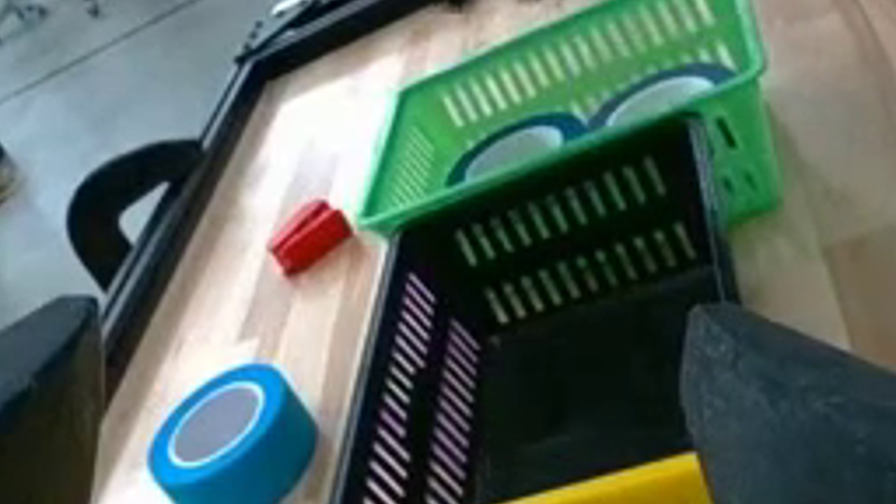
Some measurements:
To get to the blue tape roll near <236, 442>, what vertical direction in the photo does the black bin near <547, 285> need to move in? -> down
The green basket near <663, 26> remains still. In the picture, must the black bin near <547, 285> travel down or up to get to it? -> up
The green basket near <663, 26> is the destination. Which way should the blue tape roll be pushed: left or right? -> right
Is the blue tape roll under 8 cm wide? Write 1 for yes and 0 for no. -> 1
Judging by the photo, is the blue tape roll more to the left or more to the right than the black bin near <547, 285>? -> left
